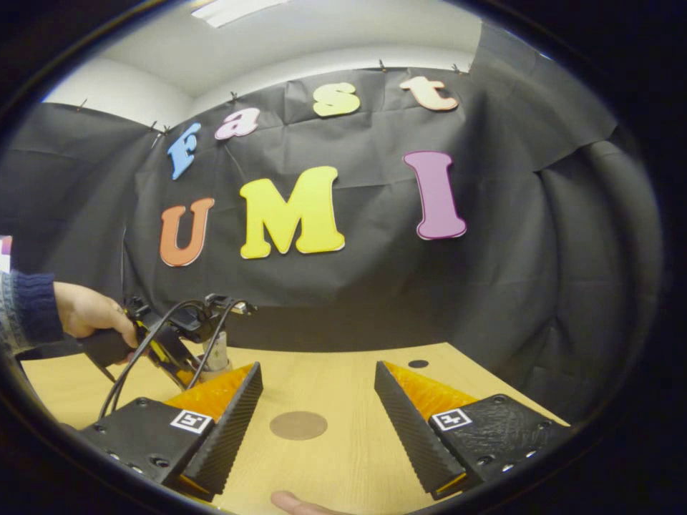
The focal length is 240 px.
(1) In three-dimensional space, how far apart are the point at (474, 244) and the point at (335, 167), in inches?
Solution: 20.1
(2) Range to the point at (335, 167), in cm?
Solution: 70.3
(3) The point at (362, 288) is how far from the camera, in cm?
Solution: 65.0
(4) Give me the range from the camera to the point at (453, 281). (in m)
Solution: 0.611
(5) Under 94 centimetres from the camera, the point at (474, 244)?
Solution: Yes.
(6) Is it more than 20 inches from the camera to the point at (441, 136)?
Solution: Yes.
